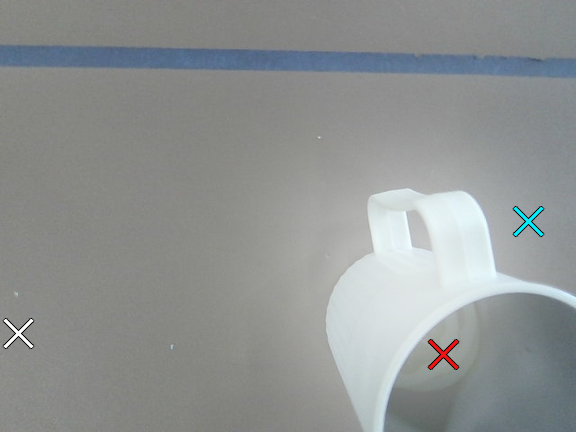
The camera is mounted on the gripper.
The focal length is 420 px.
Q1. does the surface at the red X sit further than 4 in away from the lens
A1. yes

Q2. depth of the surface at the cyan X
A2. approximately 8.6 in

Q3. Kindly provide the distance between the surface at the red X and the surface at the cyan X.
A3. approximately 3.4 in

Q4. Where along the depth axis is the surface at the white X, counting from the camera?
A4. approximately 8.0 in

